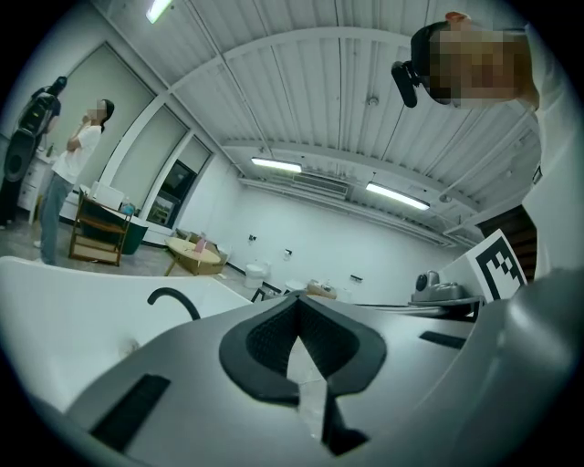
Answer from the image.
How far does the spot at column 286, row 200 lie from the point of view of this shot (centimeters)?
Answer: 367.1
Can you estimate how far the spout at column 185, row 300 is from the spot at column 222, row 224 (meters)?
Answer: 3.911
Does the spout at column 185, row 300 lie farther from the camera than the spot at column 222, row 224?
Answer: No.
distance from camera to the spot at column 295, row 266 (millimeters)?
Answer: 3253
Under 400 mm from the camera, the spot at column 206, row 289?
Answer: No.
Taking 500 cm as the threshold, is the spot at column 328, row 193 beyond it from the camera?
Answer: No.
